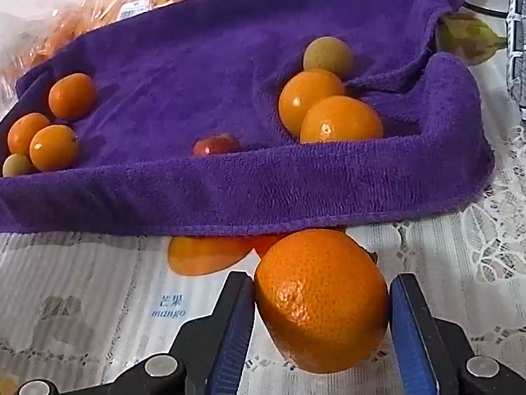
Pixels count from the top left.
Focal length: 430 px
**Question:** If a flashlight at the large orange seen at column 319, row 287 were aimed straight at the smaller orange seen at column 54, row 148, which way across the photo would its beam point, right or left?
**Answer:** left

**Question:** In the picture, if the smaller orange seen at column 54, row 148 slid a little to the right, would the sideways gap between the smaller orange seen at column 54, row 148 and the large orange seen at column 319, row 287 widen?
**Answer:** no

**Question:** Sliding a ruler held flat across the picture from its bottom edge upward, which of the large orange seen at column 319, row 287 or the smaller orange seen at column 54, row 148 does the ruler reach first?
**Answer:** the large orange

**Question:** A laser rangefinder at the camera fires one pulse that strikes both the smaller orange seen at column 54, row 148 and the large orange seen at column 319, row 287. Does the reflection off the smaller orange seen at column 54, row 148 come back later?
**Answer:** yes

